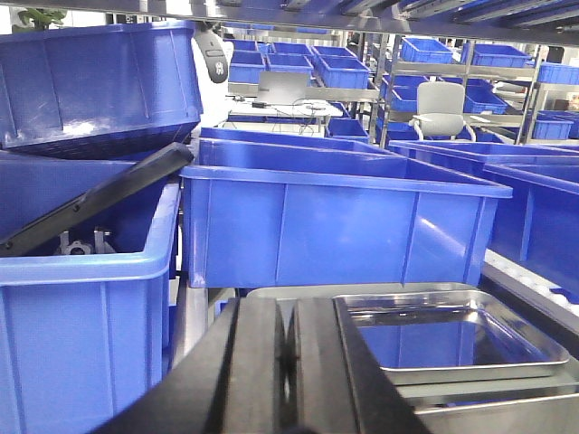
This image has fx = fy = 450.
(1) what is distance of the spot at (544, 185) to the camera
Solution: 29.4 inches
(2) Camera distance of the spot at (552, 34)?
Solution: 45.5 inches
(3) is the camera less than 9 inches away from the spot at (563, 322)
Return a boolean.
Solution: false
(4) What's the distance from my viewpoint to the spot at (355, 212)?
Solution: 25.1 inches
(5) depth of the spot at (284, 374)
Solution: 3.5 inches
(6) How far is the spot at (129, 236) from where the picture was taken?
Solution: 29.4 inches
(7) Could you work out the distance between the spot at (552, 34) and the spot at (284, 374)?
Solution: 53.4 inches
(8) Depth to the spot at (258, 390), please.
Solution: 3.2 inches
